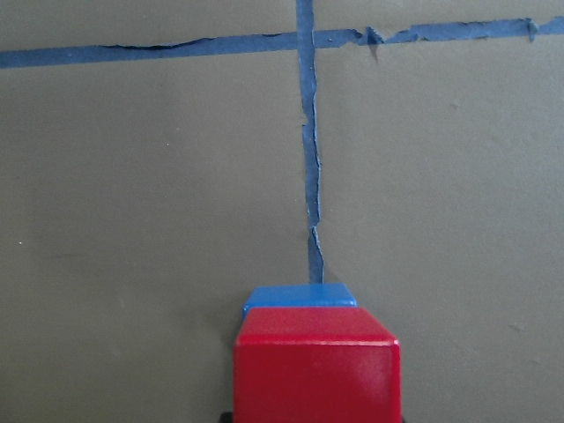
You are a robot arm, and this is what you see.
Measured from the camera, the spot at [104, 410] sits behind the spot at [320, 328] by 9 cm.
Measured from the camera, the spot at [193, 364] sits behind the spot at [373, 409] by 10 cm.
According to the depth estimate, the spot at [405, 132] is 23 cm from the camera.
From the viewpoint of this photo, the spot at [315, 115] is 23 cm away.
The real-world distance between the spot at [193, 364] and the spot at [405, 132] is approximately 18 cm.
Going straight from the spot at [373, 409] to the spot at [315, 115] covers 15 cm.
